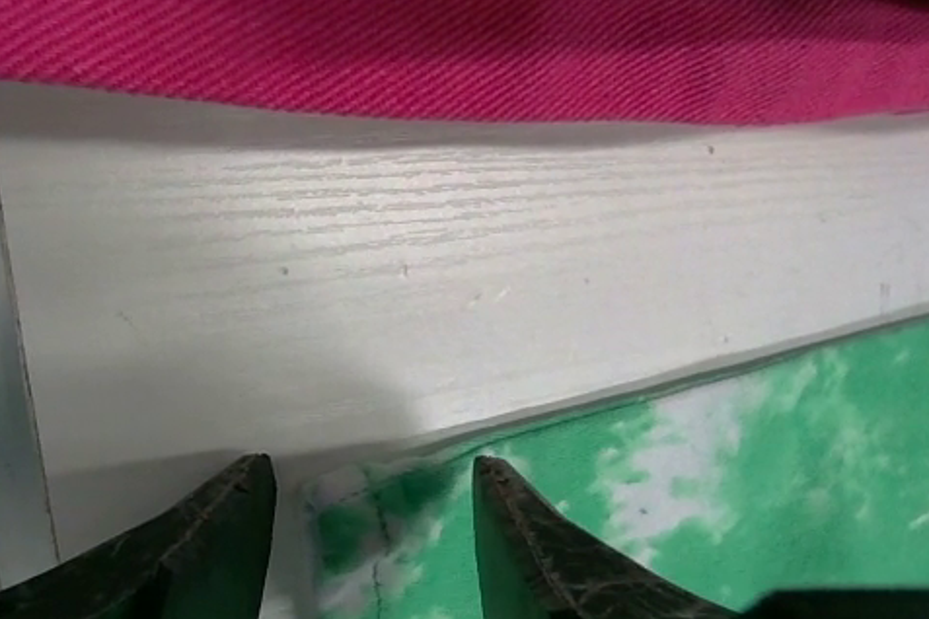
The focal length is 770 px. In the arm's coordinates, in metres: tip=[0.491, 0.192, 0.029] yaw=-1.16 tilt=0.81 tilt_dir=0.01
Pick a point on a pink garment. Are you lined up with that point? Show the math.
Pink garment: pixel (425, 16)
Spot straight below the gripper: (357, 467)
Offset right in the image ~ -0.003 m
Offset up in the image ~ 0.075 m
Image right, in the arm's axes = (cos(yaw), sin(yaw)) = (cos(-1.16), sin(-1.16)) = (0.399, -0.917)
Image up, in the arm's axes = (-sin(yaw), cos(yaw)) = (0.917, 0.399)
Move = offset right * image right + offset up * image up = -0.003 * (0.399, -0.917) + 0.075 * (0.917, 0.399) = (0.068, 0.033) m
Goal = tip + move = (0.491, 0.192) + (0.068, 0.033) = (0.559, 0.225) m
Length of the move = sqrt(0.068**2 + 0.033**2) = 0.076 m
Lined up (within 0.02 m)? 0.076 >= 0.02, so no
